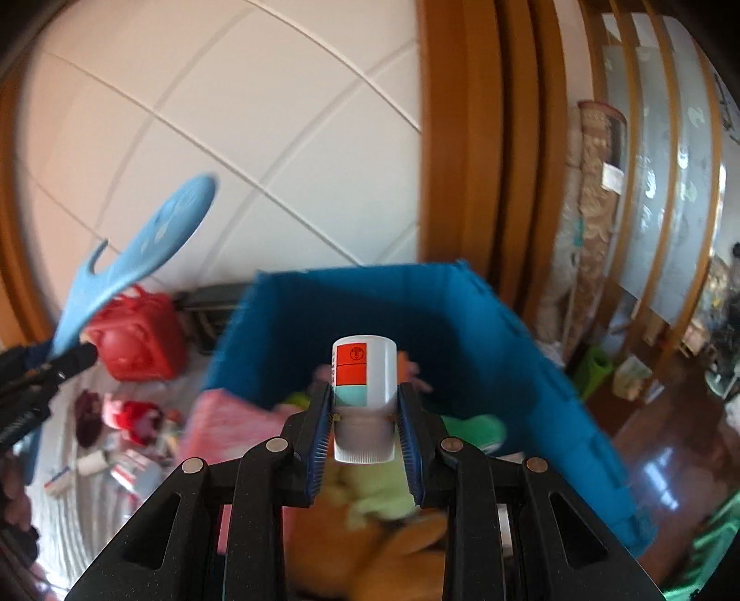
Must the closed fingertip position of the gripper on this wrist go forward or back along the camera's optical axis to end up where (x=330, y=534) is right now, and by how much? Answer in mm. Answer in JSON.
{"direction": "forward", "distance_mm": 30}

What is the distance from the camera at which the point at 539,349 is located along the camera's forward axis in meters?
0.301

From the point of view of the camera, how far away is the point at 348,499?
0.183 m

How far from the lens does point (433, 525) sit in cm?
17.2

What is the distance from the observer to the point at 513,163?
0.630 metres

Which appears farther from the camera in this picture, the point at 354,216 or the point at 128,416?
the point at 354,216

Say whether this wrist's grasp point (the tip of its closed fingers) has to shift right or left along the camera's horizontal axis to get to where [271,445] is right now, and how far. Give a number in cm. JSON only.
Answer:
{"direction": "left", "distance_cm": 2.8}

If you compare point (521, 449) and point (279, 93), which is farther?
point (279, 93)

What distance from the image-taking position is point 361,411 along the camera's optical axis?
10.5 centimetres

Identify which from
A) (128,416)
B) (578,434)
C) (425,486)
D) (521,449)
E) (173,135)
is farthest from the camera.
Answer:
(173,135)

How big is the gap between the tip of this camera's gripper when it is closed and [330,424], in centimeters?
2.7

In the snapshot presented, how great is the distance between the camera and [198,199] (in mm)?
106

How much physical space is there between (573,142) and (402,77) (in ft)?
2.002

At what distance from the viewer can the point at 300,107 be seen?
0.589 metres

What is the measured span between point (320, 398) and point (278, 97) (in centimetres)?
77.8

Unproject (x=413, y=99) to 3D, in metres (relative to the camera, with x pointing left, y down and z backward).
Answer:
(-0.138, -0.601, -0.624)

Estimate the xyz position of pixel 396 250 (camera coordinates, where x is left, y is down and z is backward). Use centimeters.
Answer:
(-9.8, -19.8, -86.7)

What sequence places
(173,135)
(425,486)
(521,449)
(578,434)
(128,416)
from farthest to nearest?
1. (173,135)
2. (128,416)
3. (521,449)
4. (578,434)
5. (425,486)

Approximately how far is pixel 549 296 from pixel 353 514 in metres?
1.027

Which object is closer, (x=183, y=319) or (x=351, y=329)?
(x=351, y=329)

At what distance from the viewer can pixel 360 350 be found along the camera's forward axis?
0.375 ft

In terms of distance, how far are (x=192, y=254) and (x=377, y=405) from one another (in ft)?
2.730

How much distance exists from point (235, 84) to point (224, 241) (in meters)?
0.456

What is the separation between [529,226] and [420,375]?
1.882 ft

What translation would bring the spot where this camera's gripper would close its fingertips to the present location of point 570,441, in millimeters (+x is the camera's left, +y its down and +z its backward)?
(-214, 96, -91)

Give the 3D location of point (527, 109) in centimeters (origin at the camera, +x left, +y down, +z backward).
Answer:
(-45.0, -56.6, -53.9)

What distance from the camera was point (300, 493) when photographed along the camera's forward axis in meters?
0.061
